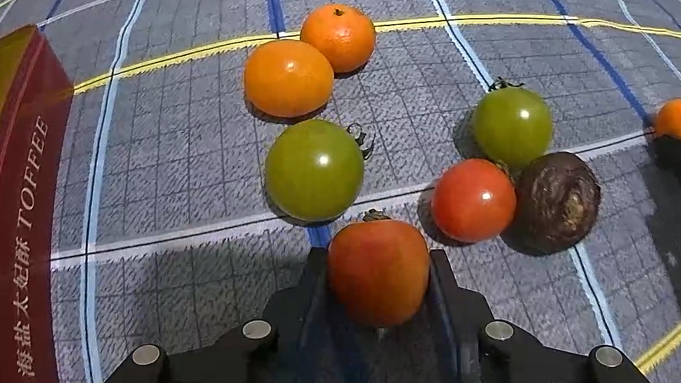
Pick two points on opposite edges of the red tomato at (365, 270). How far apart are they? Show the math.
Actual size ≈ 3.0 cm
Edge pixels: (327, 270), (429, 270)
Size in the image = 429 - 327 = 102 px
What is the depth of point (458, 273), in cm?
13.4
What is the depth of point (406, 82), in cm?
18.5
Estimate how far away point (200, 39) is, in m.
0.19
